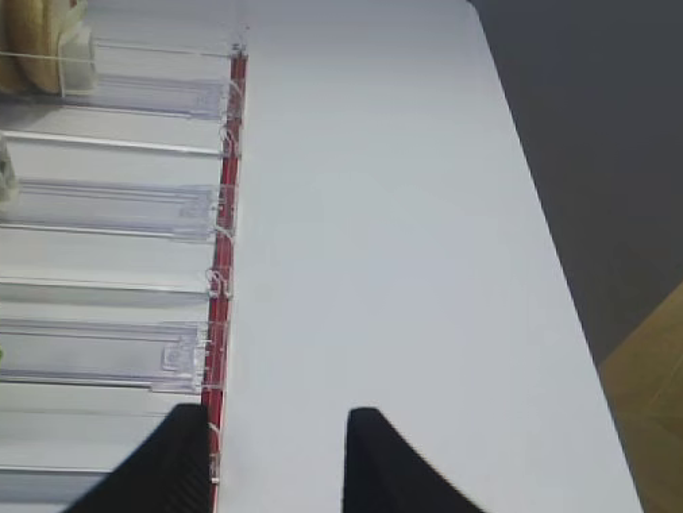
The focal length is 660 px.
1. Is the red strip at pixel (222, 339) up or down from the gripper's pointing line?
down
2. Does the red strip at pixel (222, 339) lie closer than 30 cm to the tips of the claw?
yes
